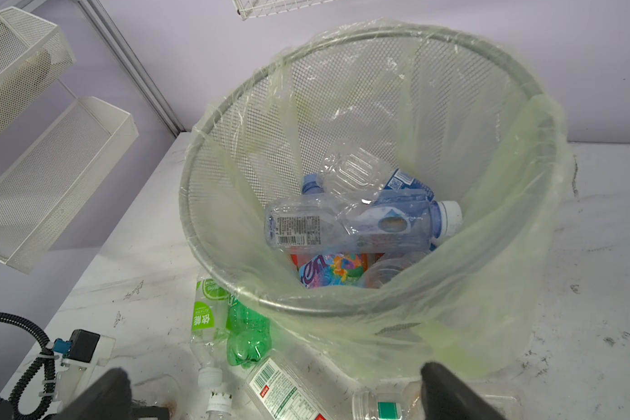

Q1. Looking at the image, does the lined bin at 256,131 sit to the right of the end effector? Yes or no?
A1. No.

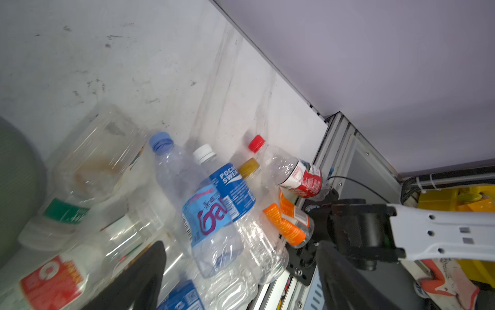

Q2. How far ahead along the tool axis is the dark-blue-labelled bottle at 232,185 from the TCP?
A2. Approximately 5.7 inches.

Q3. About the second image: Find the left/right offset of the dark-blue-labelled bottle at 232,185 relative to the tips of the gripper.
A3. 0.5 inches left, approximately.

